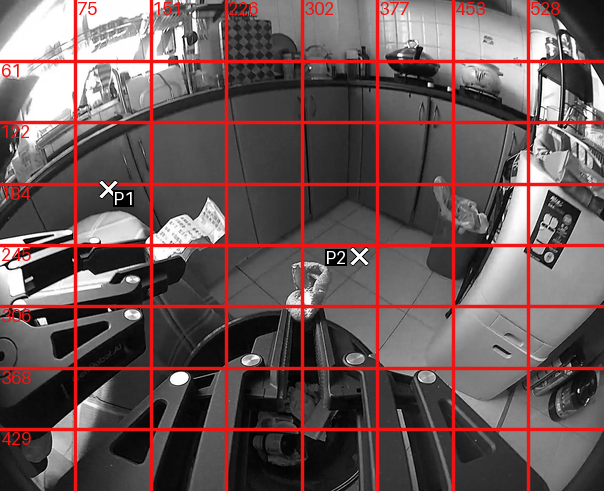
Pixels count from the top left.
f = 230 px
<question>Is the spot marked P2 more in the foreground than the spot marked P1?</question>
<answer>No.</answer>
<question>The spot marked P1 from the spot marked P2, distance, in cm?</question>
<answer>107.5</answer>
